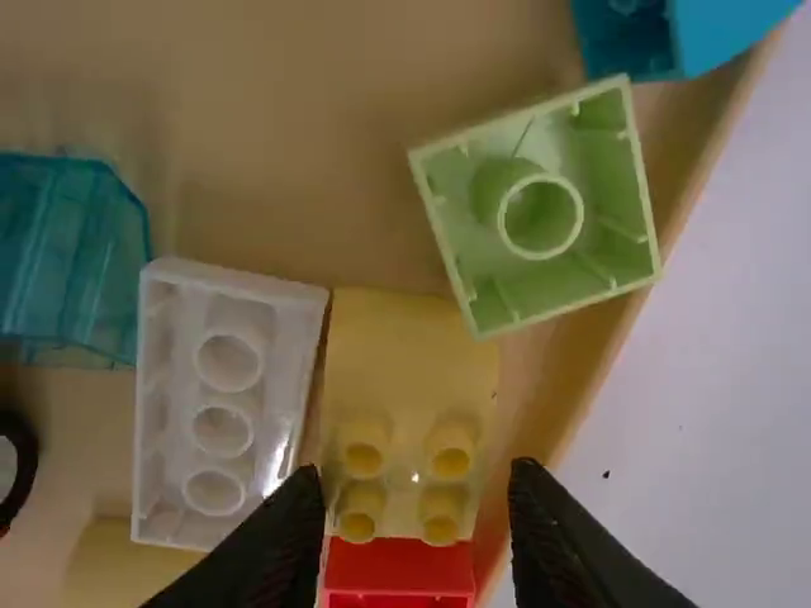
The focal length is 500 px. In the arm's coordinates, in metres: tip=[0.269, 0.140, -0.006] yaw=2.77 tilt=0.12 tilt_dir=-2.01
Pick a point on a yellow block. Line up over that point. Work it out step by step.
Yellow block: pixel (406, 343)
Spot straight below the gripper: (418, 488)
Gap right in the image ≈ -0.002 m
Gap up in the image ≈ 0.029 m
Image right, in the arm's axes = (cos(yaw), sin(yaw)) = (cos(2.77), sin(2.77)) = (-0.932, 0.363)
Image up, in the arm's axes = (-sin(yaw), cos(yaw)) = (-0.363, -0.932)
Move = gap right * image right + gap up * image up = -0.002 * (-0.932, 0.363) + 0.029 * (-0.363, -0.932) = (-0.009, -0.028) m
New position = tip + move = (0.269, 0.140) + (-0.009, -0.028) = (0.260, 0.112) m
Length of the move = sqrt((-0.009)^2 + (-0.028)^2) = 0.029 m
Lined up before the move (within 0.02 m)? 0.029 >= 0.02, so no
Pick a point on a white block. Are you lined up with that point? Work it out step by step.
White block: pixel (222, 405)
Spot straight below the gripper: (418, 488)
Gap right in the image ≈ -0.038 m
Gap up in the image ≈ 0.013 m
Image right, in the arm's axes = (cos(yaw), sin(yaw)) = (cos(2.77), sin(2.77)) = (-0.932, 0.363)
Image up, in the arm's axes = (-sin(yaw), cos(yaw)) = (-0.363, -0.932)
Move = gap right * image right + gap up * image up = -0.038 * (-0.932, 0.363) + 0.013 * (-0.363, -0.932) = (0.031, -0.026) m
New position = tip + move = (0.269, 0.140) + (0.031, -0.026) = (0.300, 0.114) m
Length of the move = sqrt(0.031^2 + (-0.026)^2) = 0.040 m
Lined up (within 0.02 m)? 0.040 >= 0.02, so no
